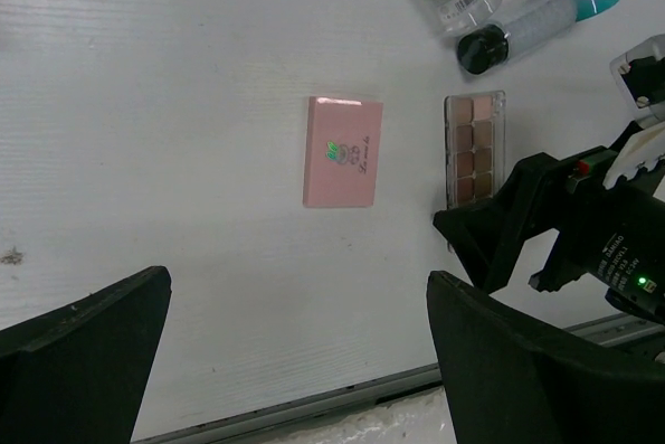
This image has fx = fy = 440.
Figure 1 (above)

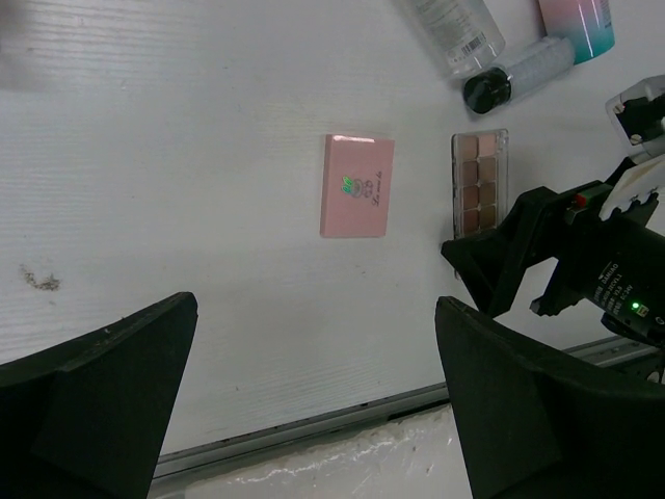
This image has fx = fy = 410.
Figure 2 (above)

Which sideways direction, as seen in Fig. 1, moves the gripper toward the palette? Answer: right
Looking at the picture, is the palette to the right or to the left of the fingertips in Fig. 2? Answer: right
